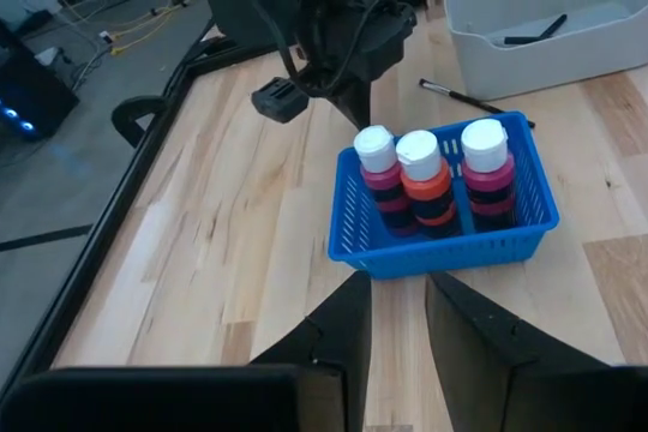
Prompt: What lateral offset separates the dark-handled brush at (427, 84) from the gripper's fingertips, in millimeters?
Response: It comes to 58 mm to the right.

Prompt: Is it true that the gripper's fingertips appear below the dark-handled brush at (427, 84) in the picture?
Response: Yes.

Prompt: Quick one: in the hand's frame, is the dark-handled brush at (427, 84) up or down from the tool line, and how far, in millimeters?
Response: It's 49 mm up in the gripper's frame.

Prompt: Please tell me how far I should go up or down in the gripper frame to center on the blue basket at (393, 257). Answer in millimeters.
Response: Move 61 mm down.

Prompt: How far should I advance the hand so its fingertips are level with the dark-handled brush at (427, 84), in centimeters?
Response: 37.7 cm or so.

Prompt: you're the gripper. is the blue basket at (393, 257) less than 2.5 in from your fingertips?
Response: no

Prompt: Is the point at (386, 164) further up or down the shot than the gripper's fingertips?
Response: The point at (386, 164) is further up in the shot.

